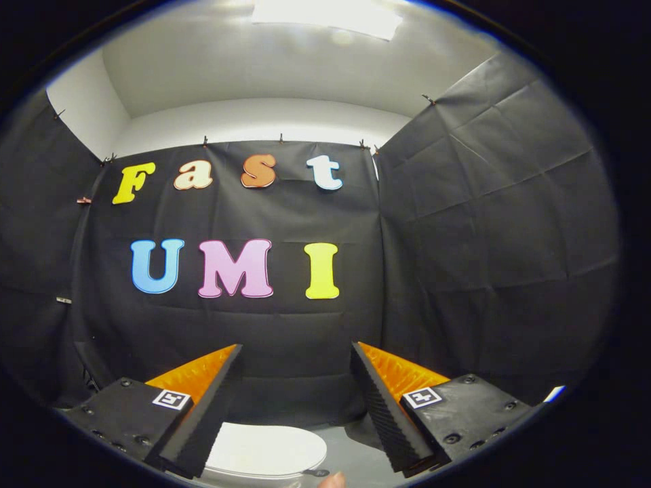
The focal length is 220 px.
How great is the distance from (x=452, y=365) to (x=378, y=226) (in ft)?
2.968

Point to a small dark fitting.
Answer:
[317,472]

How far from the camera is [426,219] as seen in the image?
91.5 centimetres

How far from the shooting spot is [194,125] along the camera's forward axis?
4.894 feet

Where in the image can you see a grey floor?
[352,451]

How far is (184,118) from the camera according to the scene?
148.6cm

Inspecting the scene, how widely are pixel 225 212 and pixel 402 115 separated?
8.421 feet

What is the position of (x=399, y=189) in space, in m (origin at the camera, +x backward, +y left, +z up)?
(-1.112, -0.406, 0.338)

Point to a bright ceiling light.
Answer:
(329, 15)

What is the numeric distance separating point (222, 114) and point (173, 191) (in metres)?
1.267

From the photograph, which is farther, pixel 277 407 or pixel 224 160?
pixel 224 160

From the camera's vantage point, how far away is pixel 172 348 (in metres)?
0.768

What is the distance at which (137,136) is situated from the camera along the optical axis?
131.1cm

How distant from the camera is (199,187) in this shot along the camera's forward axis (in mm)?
1041

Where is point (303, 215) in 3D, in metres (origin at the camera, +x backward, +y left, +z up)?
(-1.131, 0.113, 0.173)

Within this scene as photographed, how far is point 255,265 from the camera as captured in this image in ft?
3.272

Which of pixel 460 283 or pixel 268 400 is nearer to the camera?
pixel 460 283

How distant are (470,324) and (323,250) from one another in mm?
787

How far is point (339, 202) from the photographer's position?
1195 mm

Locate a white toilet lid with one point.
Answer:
(266, 449)

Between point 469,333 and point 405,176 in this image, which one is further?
point 405,176
